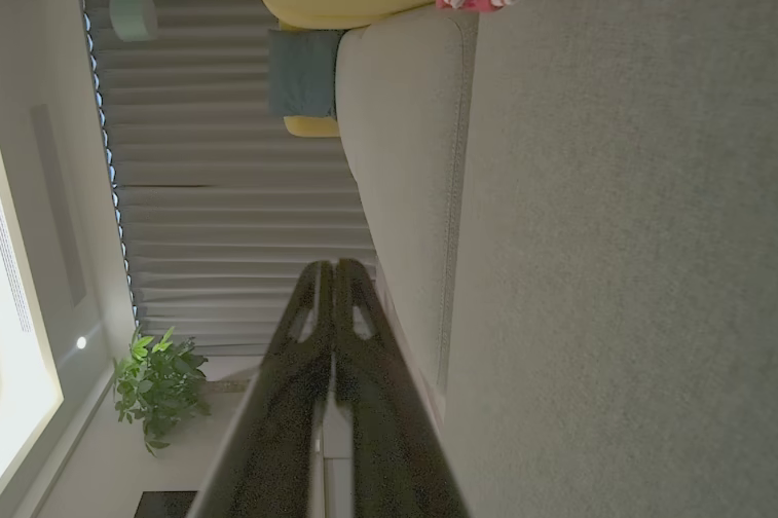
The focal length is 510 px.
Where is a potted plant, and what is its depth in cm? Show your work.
Pixel: (159, 384)
Endpoints: (158, 342), (164, 447)
Size in the image = sqrt((164 - 158)^2 + (447 - 342)^2) = 105 px
Physical size: about 73.9 cm
Distance from the camera = focal length * physical size / size in the image = 510 * 73.9 / 105 = 358.9 cm
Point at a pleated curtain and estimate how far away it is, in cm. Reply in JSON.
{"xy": [206, 216], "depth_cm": 407.4}
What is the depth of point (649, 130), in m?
0.17
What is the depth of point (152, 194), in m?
4.01
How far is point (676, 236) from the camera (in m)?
0.16
